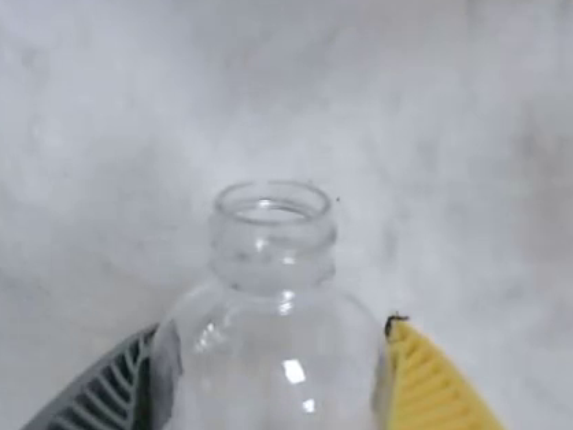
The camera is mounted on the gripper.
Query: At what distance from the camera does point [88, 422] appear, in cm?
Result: around 10.6cm
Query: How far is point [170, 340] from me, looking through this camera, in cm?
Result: around 13.6cm
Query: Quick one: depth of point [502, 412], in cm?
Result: around 14.7cm
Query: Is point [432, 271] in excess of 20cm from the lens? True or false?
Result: false
